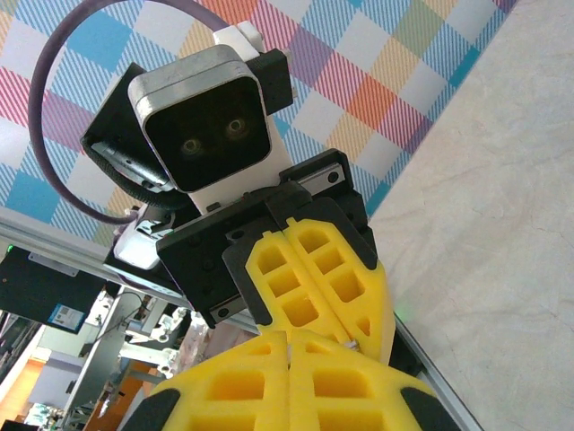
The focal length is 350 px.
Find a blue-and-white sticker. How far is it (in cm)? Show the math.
Location: (65, 316)
Endpoints: (51, 312), (80, 324)
Apparent size = sqrt((80 - 51)**2 + (324 - 312)**2) = 31 px
Real size ~ 7.1 cm
Depth = focal length * real size / apparent size = 350 * 7.1 / 31 = 80.2 cm
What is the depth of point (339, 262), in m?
0.135
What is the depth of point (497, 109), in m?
0.599
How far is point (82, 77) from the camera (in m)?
0.660
